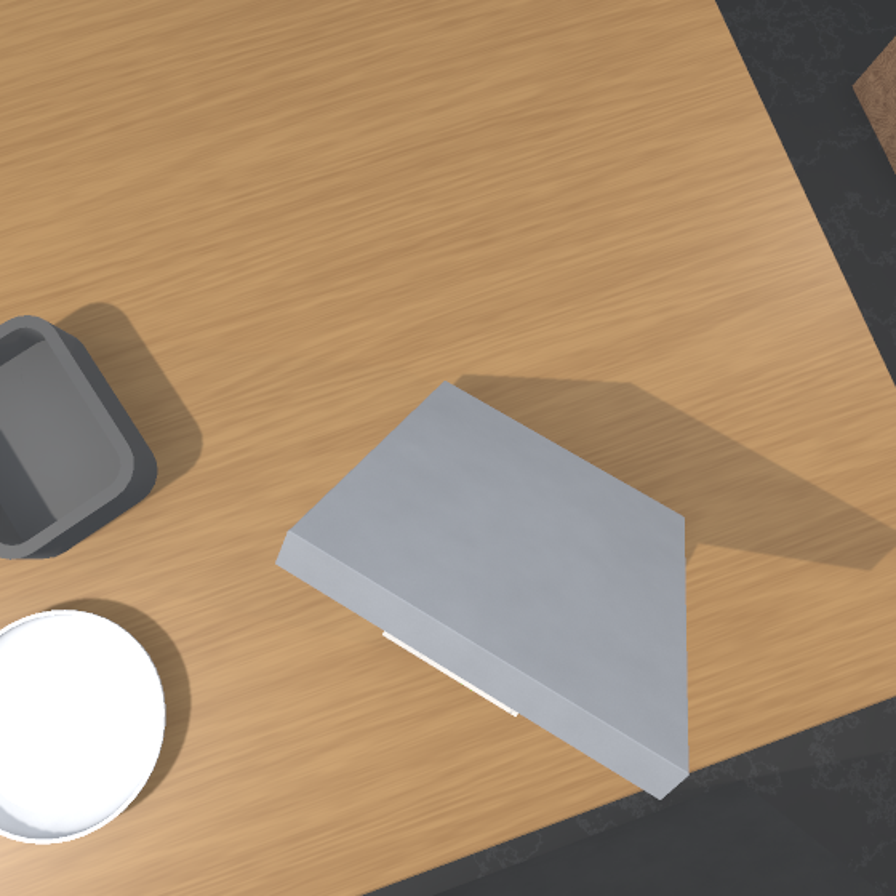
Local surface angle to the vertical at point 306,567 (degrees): 52
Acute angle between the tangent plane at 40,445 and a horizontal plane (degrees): 0
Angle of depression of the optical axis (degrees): 81
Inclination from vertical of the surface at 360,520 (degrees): 38
